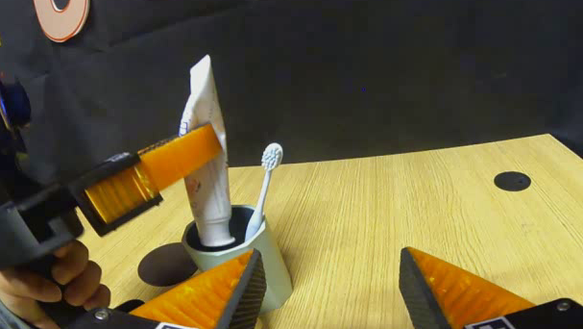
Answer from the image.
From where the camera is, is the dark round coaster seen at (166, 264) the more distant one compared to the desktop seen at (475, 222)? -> yep
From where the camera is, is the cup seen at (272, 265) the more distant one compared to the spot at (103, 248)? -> nope
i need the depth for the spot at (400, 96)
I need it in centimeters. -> 43.0 centimeters
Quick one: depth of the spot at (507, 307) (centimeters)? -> 7.7 centimeters
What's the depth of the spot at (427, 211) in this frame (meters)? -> 0.341 meters
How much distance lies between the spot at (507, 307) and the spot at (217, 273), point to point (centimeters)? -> 11.8 centimeters
